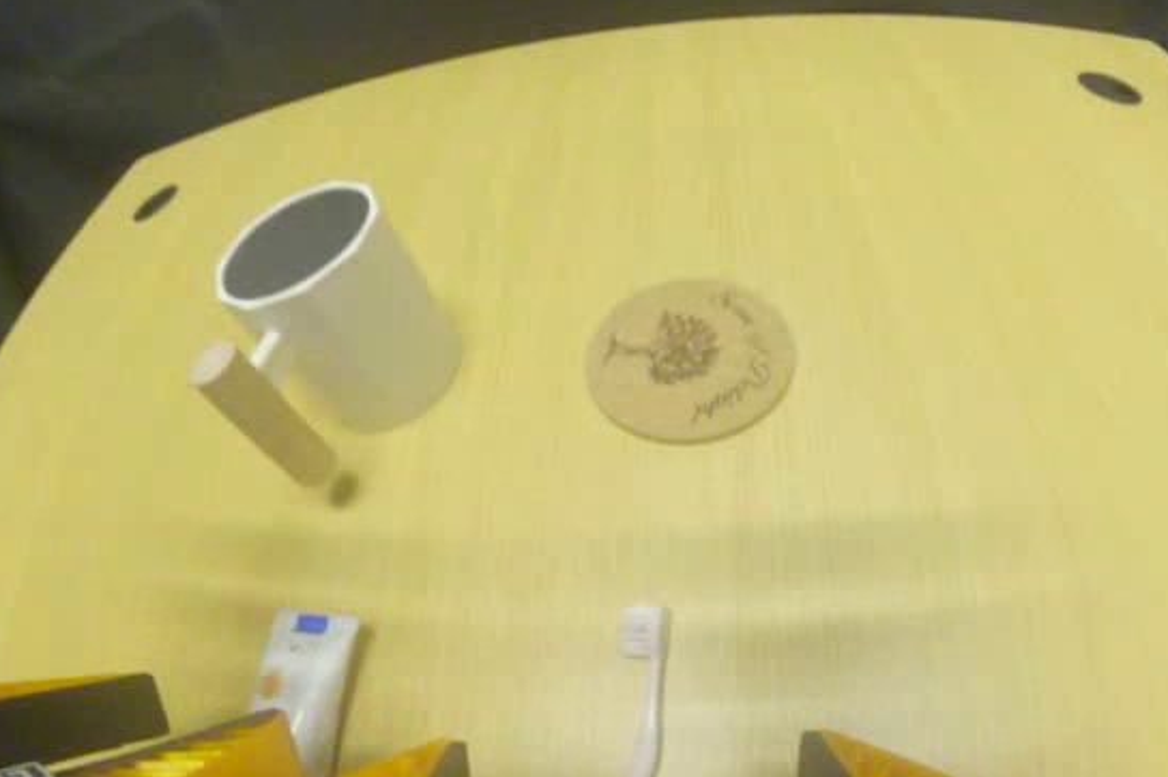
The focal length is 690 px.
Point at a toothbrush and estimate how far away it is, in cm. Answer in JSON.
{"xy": [647, 625], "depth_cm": 22.4}
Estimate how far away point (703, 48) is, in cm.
45.8
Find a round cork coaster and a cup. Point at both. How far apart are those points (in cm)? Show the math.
Round cork coaster: pixel (694, 346), depth ≈ 28.6 cm
Cup: pixel (323, 286), depth ≈ 21.9 cm
Offset in the image plane ≈ 13.6 cm
Depth offset = 28.6 - 21.9 = 6.7 cm
Straight-line distance = √(offset in the image plane² + depth offset²) = √(13.6² + 6.7²) = 15.2 cm
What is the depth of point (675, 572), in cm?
23.8
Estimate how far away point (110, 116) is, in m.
0.57
